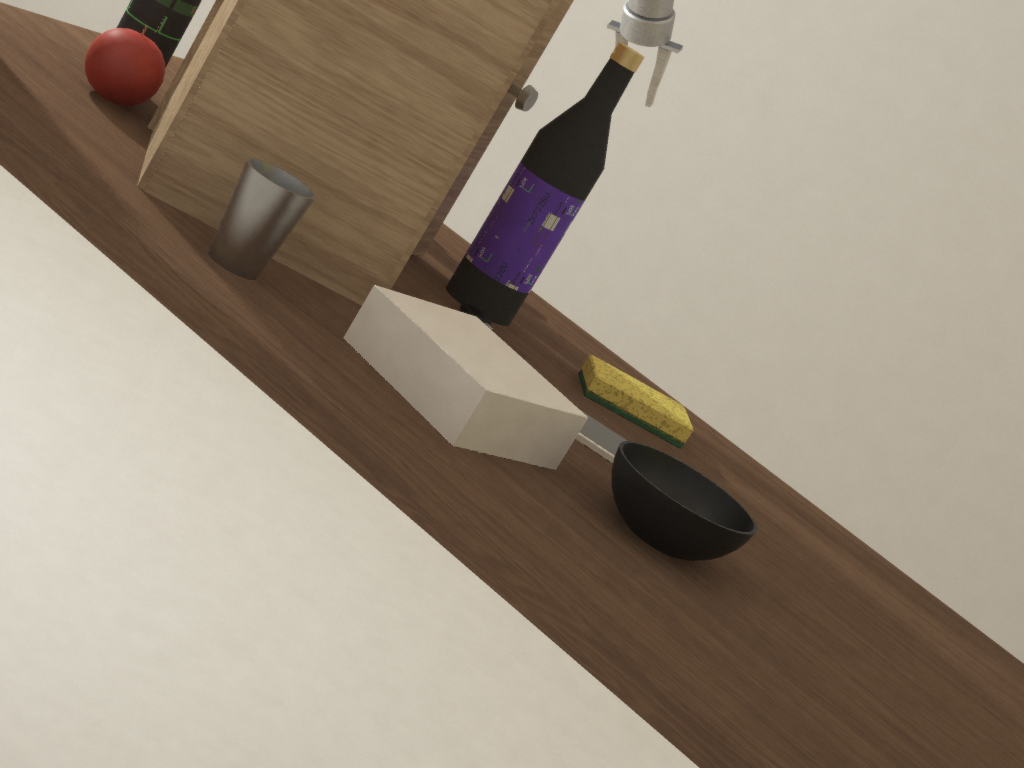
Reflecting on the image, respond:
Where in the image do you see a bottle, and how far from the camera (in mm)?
[542, 198], 1992 mm

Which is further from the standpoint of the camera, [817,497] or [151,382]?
[817,497]

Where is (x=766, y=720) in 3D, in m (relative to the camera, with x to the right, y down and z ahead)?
(0.178, 0.235, 1.413)

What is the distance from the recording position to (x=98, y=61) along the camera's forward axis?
194.6 centimetres

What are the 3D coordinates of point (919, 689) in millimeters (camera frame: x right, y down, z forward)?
(341, 256, 1691)

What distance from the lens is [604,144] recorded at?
200.0 cm

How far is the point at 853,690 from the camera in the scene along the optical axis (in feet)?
5.207

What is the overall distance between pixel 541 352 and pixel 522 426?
16.29 inches

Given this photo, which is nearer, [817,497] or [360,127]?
[360,127]

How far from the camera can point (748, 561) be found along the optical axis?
69.12 inches

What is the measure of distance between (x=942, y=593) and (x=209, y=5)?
92.34 inches

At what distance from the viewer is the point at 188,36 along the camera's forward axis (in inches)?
204.39

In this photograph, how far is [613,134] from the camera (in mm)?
4890

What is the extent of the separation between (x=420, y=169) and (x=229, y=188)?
0.168m

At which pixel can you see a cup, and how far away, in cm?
[259,218], 166.1 cm

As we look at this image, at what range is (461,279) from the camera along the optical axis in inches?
79.90

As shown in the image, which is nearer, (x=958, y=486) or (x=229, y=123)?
(x=229, y=123)

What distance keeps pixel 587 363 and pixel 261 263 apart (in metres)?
0.442

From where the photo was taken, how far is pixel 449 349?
1618 millimetres
